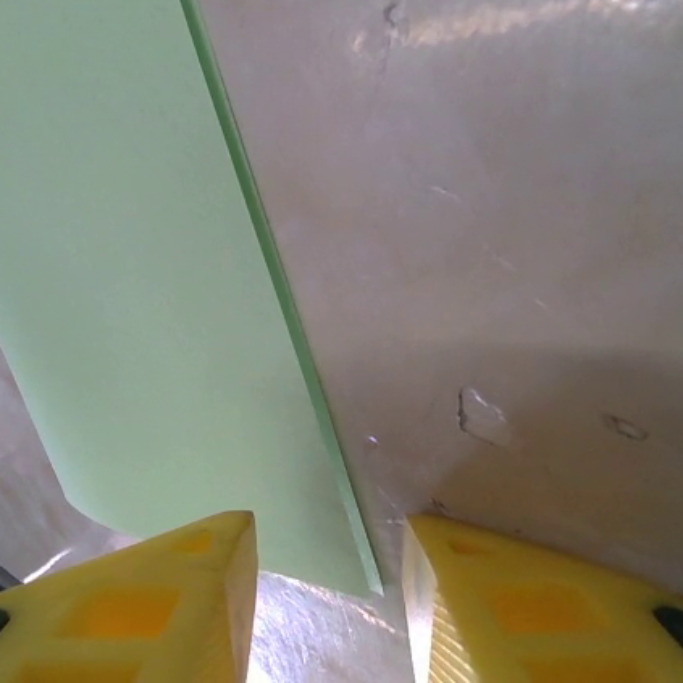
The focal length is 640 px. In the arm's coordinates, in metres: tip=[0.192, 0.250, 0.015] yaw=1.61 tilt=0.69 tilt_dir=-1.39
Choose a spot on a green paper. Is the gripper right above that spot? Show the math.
Green paper: at (39, 36)
Going straight down, the gripper lands at: (359, 514)
Error right in the picture ≈ -0.063 m
Error up in the picture ≈ 0.063 m
Picture right, in the arm's axes = (cos(yaw), sin(yaw)) = (cos(1.61), sin(1.61)) = (-0.039, 0.999)
Picture up, in the arm's axes = (-sin(yaw), cos(yaw)) = (-0.999, -0.039)
Move = error right × picture right + error up × picture up = -0.063 × (-0.039, 0.999) + 0.063 × (-0.999, -0.039) = (-0.060, -0.065) m
New position = tip + move = (0.192, 0.250) + (-0.060, -0.065) = (0.132, 0.185) m
Distance to move = √((-0.060)² + (-0.065)²) = 0.088 m
Lined up (within 0.02 m)? 0.088 ≥ 0.02, so no
